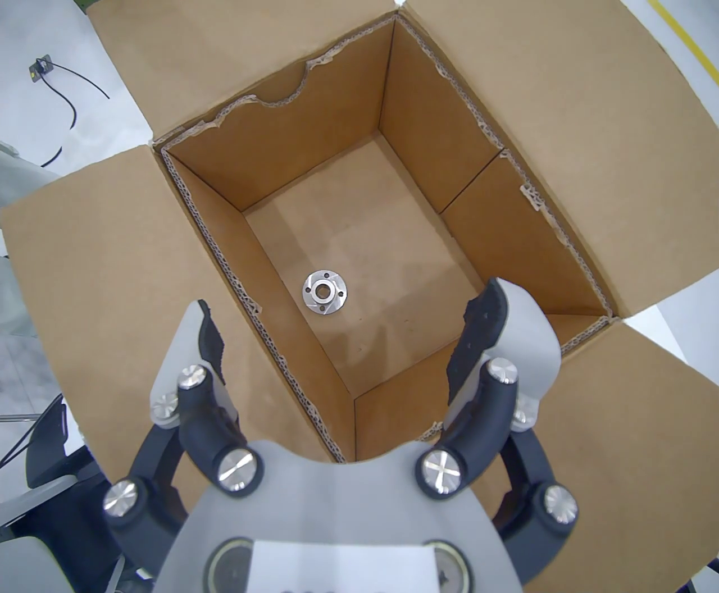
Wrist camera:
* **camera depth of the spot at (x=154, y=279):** 18.3cm.
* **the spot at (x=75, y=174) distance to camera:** 18.1cm.
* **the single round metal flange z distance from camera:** 34.6cm.
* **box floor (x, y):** (x=359, y=223)
